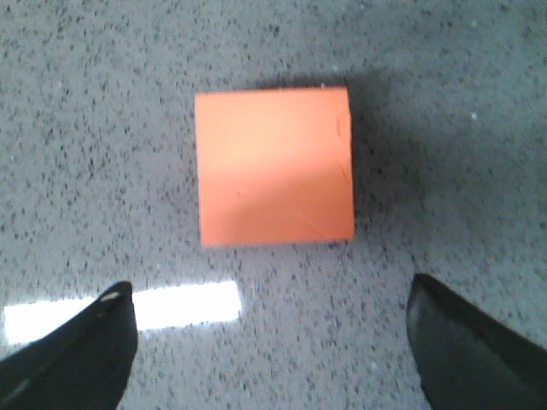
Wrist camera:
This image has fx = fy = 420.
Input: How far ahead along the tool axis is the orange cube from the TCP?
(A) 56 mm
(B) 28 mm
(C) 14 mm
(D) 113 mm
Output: A
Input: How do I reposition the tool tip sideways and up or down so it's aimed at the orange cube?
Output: left: 0 mm, then up: 17 mm
